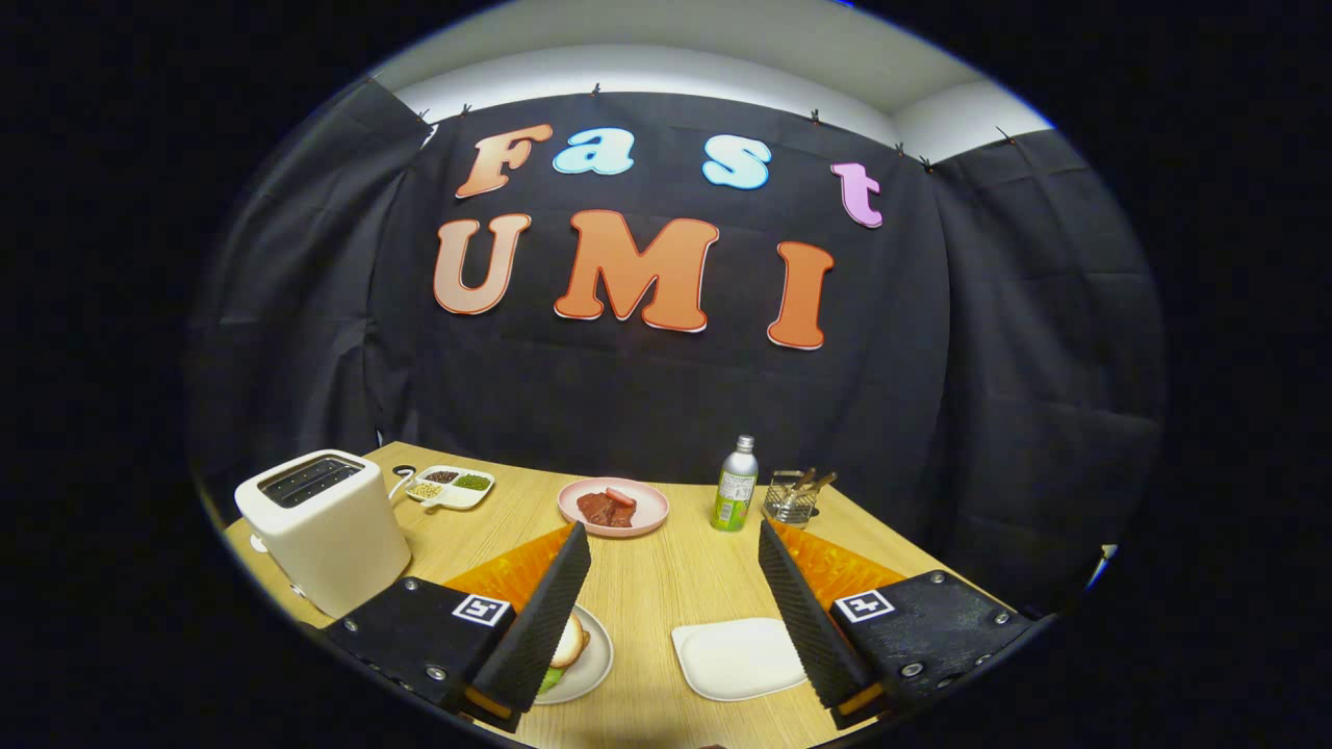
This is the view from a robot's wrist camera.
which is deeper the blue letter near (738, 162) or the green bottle Probably the blue letter.
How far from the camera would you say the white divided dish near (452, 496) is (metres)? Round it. Somewhere near 0.48m.
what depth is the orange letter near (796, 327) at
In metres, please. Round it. 0.81m from the camera.
